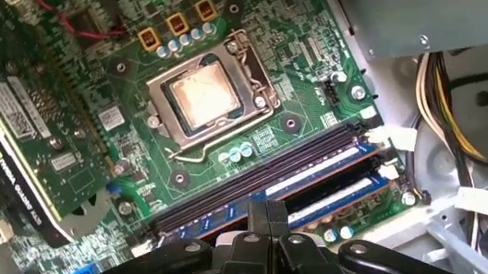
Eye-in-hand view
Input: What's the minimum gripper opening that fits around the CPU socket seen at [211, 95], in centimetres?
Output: The estimated width of the CPU socket seen at [211, 95] is 4.7 centimetres.
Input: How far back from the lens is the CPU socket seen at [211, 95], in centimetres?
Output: Measured from the camera, the CPU socket seen at [211, 95] is 21.3 centimetres away.
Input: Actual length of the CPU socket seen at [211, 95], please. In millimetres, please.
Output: The physical length of the CPU socket seen at [211, 95] comes to roughly 74 millimetres.
